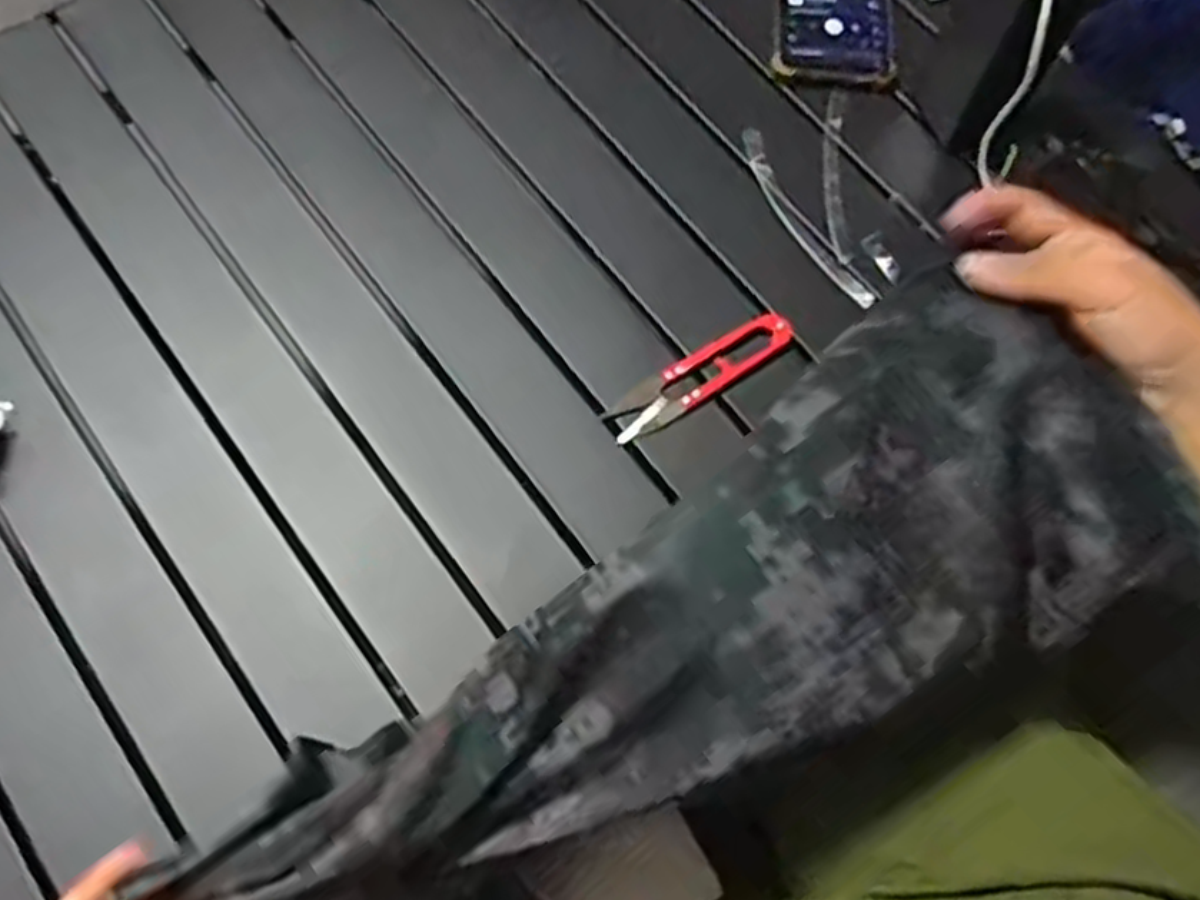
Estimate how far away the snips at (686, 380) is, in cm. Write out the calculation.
Opposite edges: (616, 426), (790, 323)
Actual span ≈ 11.5 cm
Span in pixels = √((790 − 616)² + (426 − 323)²) = 202 px
Focal length ≈ 970 px
Depth = focal length × actual span ÷ span in pixels = 970 × 11.5 ÷ 202 = 55.2 cm
